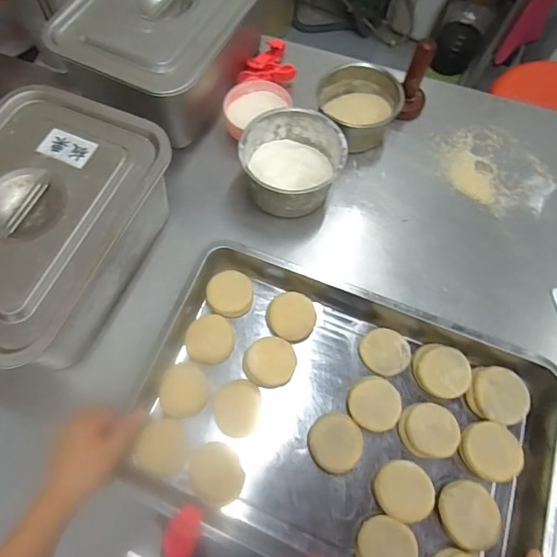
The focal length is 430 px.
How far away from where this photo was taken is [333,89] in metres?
0.742

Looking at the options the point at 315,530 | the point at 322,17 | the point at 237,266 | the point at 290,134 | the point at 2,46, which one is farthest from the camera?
the point at 322,17

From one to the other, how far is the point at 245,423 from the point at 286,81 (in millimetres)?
582

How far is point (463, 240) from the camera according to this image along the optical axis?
0.683 meters

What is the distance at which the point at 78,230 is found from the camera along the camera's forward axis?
488 millimetres

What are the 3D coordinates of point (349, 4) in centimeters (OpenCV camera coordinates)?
(28.9, -114.5, 181.3)

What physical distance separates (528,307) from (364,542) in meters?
0.387

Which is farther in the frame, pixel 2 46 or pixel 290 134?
pixel 2 46

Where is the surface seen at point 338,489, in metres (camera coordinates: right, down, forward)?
(0.070, 0.254, 0.543)

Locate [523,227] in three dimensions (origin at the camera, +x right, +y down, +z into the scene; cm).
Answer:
(36.6, -7.9, 69.8)

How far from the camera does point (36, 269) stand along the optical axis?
1.507ft

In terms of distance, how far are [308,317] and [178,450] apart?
0.242 m

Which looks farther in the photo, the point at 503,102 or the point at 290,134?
the point at 503,102

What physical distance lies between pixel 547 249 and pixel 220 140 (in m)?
0.530

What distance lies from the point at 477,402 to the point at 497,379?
0.039 m

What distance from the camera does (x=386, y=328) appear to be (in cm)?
61.7

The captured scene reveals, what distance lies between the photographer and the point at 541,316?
0.650 m

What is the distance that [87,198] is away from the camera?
1.656 feet

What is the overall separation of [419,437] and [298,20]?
2.045 meters

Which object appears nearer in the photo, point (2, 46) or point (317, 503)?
point (317, 503)

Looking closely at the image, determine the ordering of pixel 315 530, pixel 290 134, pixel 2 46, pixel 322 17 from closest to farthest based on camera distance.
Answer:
pixel 315 530 → pixel 290 134 → pixel 2 46 → pixel 322 17

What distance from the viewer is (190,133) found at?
28.24 inches

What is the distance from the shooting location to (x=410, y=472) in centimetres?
53.9
